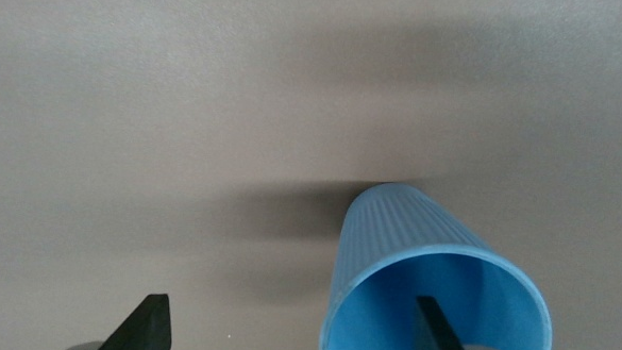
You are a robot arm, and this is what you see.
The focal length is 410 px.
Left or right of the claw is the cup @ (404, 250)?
right
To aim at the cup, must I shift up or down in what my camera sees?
up
